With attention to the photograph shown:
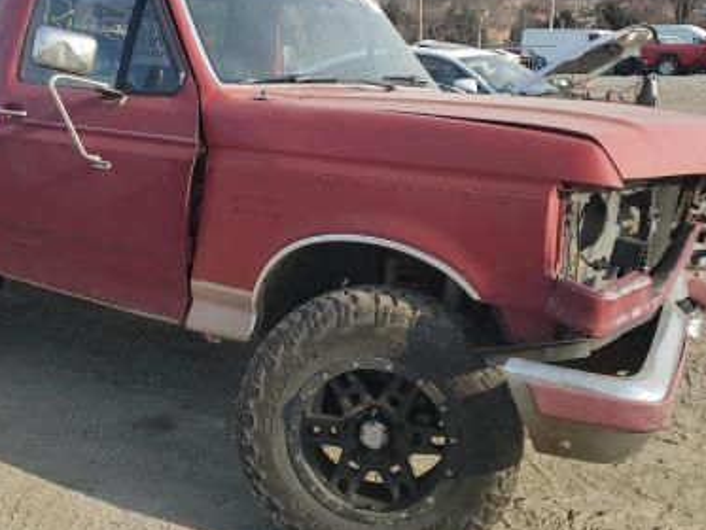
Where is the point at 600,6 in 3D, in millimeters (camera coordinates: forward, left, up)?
(64788, -15998, 16800)

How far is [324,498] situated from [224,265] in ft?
2.95

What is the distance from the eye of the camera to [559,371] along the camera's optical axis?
9.49 ft

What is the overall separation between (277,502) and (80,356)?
91.8 inches

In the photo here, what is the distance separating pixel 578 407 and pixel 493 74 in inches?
392

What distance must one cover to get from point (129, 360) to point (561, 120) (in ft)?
9.61

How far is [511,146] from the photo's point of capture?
9.49 ft

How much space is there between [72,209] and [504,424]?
1975mm

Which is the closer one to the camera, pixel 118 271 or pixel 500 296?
pixel 500 296

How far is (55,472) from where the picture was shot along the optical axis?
3850 millimetres

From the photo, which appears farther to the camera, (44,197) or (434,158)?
(44,197)

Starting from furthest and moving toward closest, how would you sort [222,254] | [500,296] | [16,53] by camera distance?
[16,53]
[222,254]
[500,296]

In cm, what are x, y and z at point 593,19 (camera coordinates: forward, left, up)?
(6147, -1472, 1513)

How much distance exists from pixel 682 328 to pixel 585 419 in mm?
840

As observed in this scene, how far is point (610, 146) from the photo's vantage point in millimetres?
2853

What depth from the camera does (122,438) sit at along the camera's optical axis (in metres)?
4.21

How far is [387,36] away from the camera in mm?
4769

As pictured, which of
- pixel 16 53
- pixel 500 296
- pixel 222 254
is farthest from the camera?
pixel 16 53

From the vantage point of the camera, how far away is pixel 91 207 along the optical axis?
3.86m

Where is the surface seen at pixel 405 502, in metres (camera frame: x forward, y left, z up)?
(3.20, -0.17, -0.77)

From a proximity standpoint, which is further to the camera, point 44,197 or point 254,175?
point 44,197

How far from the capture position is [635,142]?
2.99 m

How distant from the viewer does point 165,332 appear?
18.4 ft
